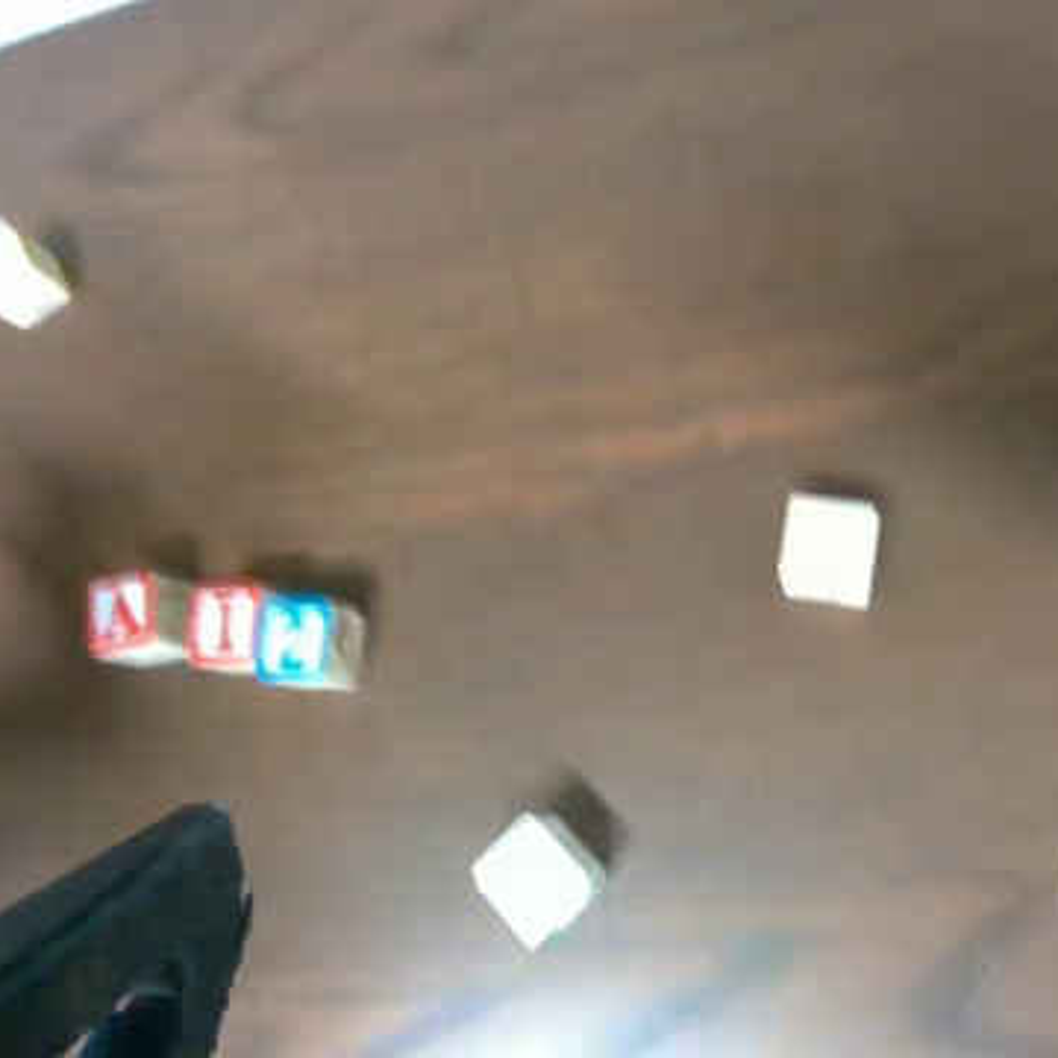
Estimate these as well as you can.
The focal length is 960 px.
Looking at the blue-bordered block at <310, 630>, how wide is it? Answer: about 1.6in
